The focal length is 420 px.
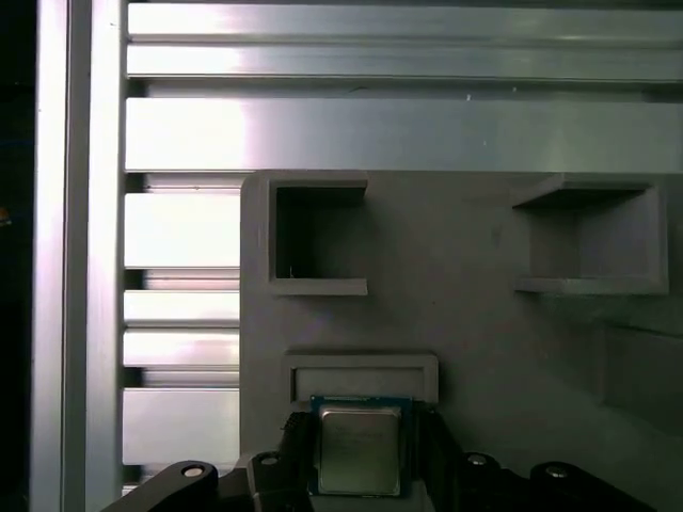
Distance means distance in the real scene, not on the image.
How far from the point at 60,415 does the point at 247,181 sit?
0.400 feet

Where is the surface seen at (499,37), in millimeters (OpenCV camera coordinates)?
(67, -95, 177)

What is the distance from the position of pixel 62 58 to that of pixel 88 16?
2.1cm

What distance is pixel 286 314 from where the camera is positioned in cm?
16.6

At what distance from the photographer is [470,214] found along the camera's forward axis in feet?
0.551

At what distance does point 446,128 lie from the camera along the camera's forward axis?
0.175 metres

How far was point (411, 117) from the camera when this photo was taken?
0.175m

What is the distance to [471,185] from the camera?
0.169 metres

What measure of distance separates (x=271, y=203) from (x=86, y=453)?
13.4cm

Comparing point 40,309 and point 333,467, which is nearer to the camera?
point 333,467

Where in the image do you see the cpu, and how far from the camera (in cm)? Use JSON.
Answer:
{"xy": [360, 449], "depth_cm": 15.0}

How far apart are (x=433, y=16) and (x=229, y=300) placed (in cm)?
14.6

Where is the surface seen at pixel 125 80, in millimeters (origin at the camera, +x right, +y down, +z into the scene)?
(-91, -76, 175)

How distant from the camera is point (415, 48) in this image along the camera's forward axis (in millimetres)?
176

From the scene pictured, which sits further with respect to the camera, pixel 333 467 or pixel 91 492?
pixel 91 492

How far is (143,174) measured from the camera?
0.573 feet

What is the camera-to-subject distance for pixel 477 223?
16.8cm

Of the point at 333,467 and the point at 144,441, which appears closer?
the point at 333,467
